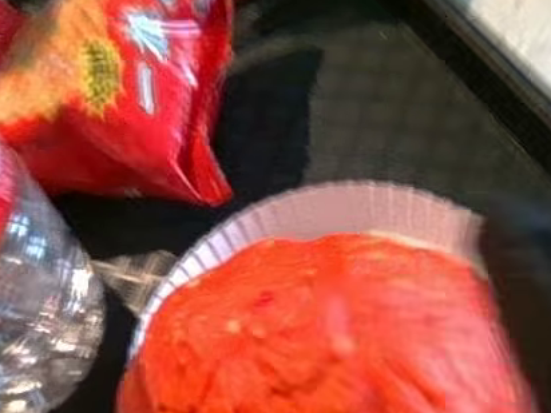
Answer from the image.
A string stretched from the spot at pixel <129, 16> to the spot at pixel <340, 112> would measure 7.6 cm.
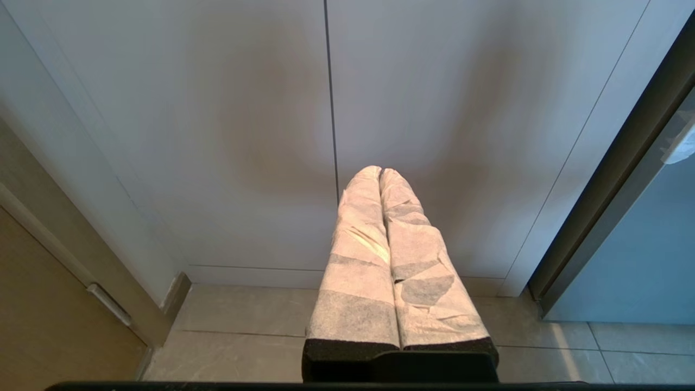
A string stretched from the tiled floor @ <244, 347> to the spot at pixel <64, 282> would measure 49.1 cm.
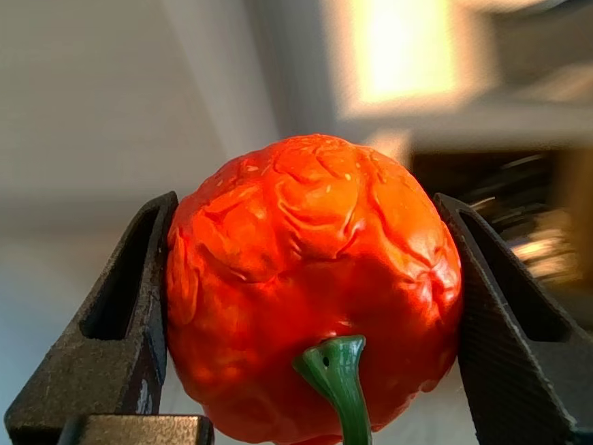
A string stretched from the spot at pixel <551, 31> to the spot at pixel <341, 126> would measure 19.0 cm.
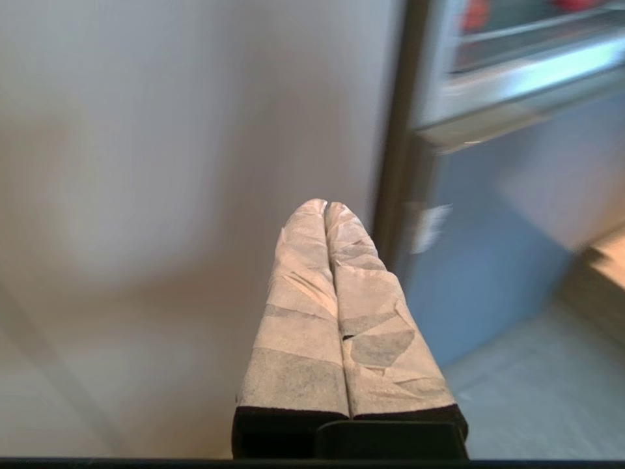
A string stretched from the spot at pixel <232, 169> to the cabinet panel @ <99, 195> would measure 14.8 cm.
